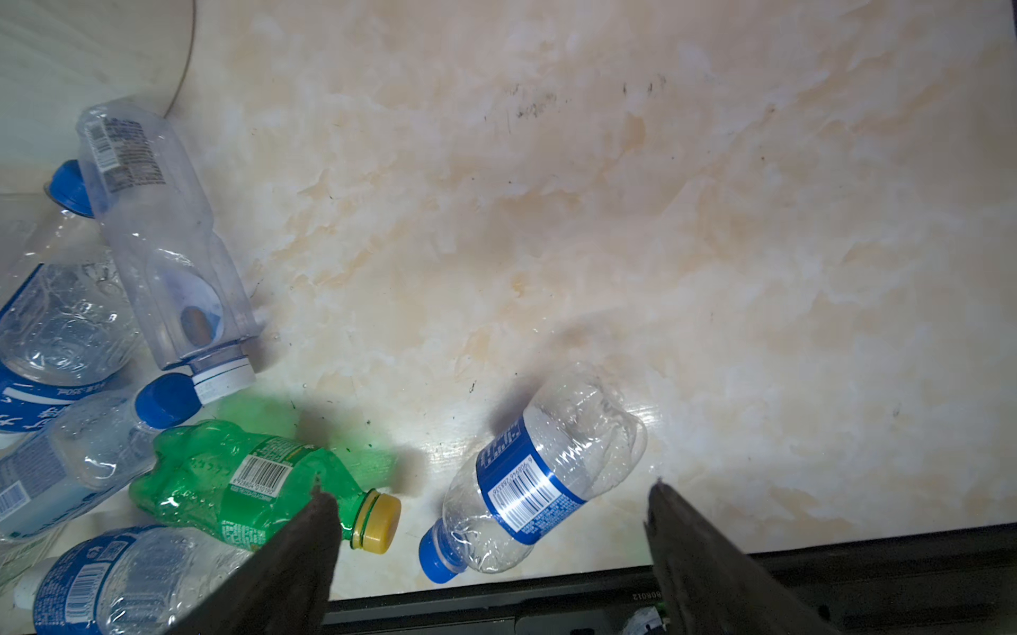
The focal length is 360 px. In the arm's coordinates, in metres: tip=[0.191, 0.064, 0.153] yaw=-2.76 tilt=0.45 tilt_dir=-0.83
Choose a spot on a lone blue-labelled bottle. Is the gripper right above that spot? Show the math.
Lone blue-labelled bottle: pixel (542, 472)
Spot straight below the gripper: (525, 370)
Offset right in the image ≈ 0.013 m
Offset up in the image ≈ -0.037 m
Image right, in the arm's axes = (cos(yaw), sin(yaw)) = (cos(-2.76), sin(-2.76)) = (-0.928, -0.372)
Image up, in the arm's axes = (-sin(yaw), cos(yaw)) = (0.372, -0.928)
Move = offset right × image right + offset up × image up = 0.013 × (-0.928, -0.372) + (-0.037) × (0.372, -0.928) = (-0.026, 0.029) m
New position = tip + move = (0.191, 0.064) + (-0.026, 0.029) = (0.165, 0.093) m
Length of the move = √((-0.026)² + 0.029²) = 0.039 m
Lined up (within 0.02 m)? 0.039 ≥ 0.02, so no
